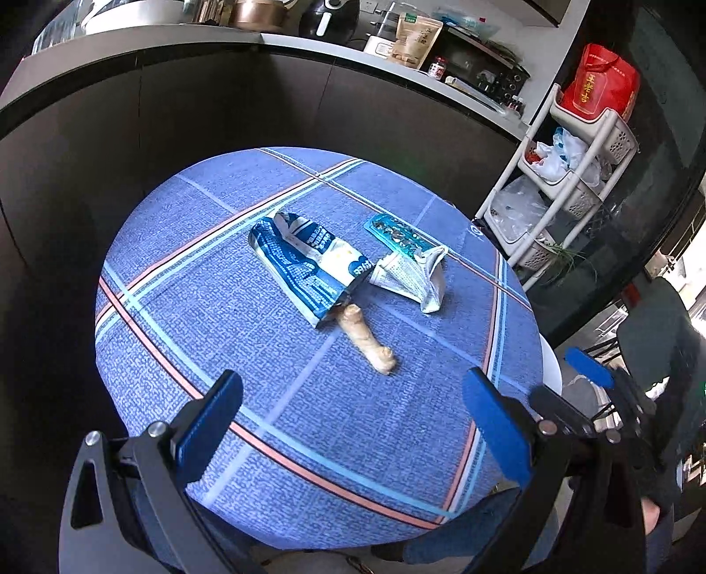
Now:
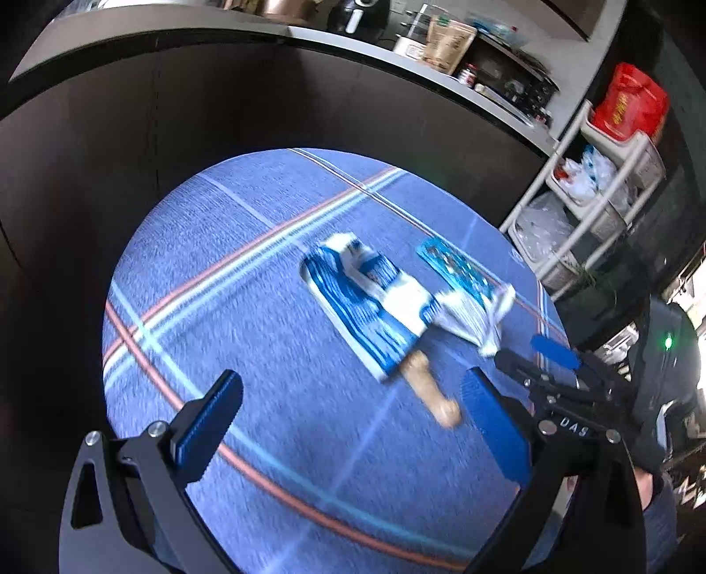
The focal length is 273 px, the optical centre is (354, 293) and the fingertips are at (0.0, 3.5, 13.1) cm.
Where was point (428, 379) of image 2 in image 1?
[364, 329]
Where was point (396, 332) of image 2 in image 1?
[329, 285]
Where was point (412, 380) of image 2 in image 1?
[348, 329]
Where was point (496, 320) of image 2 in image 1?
[430, 277]
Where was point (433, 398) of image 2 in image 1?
[369, 346]
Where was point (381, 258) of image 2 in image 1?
[316, 226]
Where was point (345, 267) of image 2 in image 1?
[282, 233]
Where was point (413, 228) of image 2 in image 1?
[363, 208]
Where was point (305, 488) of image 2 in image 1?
[245, 416]
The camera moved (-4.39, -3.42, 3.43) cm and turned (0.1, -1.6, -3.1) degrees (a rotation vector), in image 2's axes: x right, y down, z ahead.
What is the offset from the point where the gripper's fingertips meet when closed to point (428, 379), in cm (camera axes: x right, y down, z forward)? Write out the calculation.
Match in image 1: (364, 329)
Lens distortion: too large to triangulate
Depth by eye ≈ 19.1 cm
Right of the camera ≈ 5.5 cm
Down from the camera ≈ 6.4 cm
From the fingertips = (right, down, depth) − fingertips = (5.5, 6.4, 19.1) − (0.0, 3.5, 13.1) = (5.5, 2.9, 6.0) cm
Would the fingertips close on that exact spot? no
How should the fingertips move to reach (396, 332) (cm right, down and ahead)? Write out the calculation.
Match in image 1: (329, 285)
Lens distortion: small
Corrected for the turn = (329, 285) rotated by (-0.1, 1.6, 3.1) degrees = (337, 284)
Parallax in x = 337 − 396 = -59 px
Pixels from centre = 337 − 354 = -17 px
Depth = (focal length × move right − pixels from centre × move ahead) ÷ parallax = (273 × (-4.39) − (-17) × 3.43) ÷ (-59) = (-1198.47 − (-58.31)) ÷ (-59) = -1140.16 ÷ (-59) = 19.3 cm
Right of the camera = (x − centre x) × depth ÷ focal length = (396 − 354) × 19.3 ÷ 273 = 3.0 cm
Down from the camera = (y − centre y) × depth ÷ focal length = (332 − 293) × 19.3 ÷ 273 = 2.8 cm
From the fingertips = (right, down, depth) − fingertips = (3.0, 2.8, 19.3) − (0.0, 3.5, 13.1) = (3.0, -0.7, 6.2) cm
Would the fingertips close on that exact spot? no
